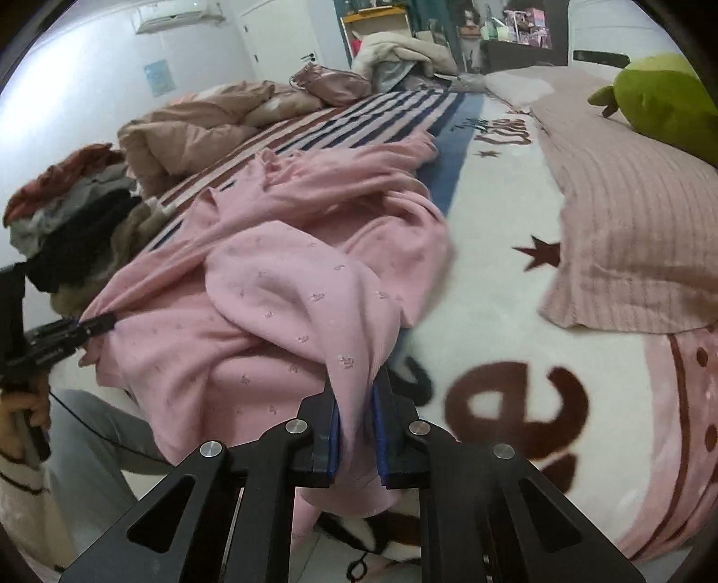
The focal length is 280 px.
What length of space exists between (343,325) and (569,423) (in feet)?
0.399

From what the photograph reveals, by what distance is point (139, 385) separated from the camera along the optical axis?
0.144 m

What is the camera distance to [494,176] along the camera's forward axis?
0.895 feet

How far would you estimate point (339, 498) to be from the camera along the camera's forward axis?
9.6 cm

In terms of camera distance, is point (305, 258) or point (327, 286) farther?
point (305, 258)

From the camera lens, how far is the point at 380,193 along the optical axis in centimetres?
23.6

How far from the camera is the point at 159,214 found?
1.361 ft

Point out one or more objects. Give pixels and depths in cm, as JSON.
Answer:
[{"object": "crumpled duvet", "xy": [193, 135], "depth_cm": 61.8}]

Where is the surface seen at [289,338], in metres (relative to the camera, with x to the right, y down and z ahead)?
(-0.032, 0.017, 0.138)

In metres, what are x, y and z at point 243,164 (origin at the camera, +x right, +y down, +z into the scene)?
(-0.261, -0.334, 0.564)

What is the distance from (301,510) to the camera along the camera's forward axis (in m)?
0.097

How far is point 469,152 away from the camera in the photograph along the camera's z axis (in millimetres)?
336

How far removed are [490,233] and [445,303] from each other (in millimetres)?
88

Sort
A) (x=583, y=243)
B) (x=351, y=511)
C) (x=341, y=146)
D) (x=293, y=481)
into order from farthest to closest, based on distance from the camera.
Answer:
(x=341, y=146)
(x=583, y=243)
(x=351, y=511)
(x=293, y=481)

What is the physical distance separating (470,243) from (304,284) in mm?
138

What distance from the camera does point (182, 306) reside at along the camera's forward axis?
0.190m

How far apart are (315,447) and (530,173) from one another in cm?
35.7

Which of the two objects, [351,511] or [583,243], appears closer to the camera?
[351,511]
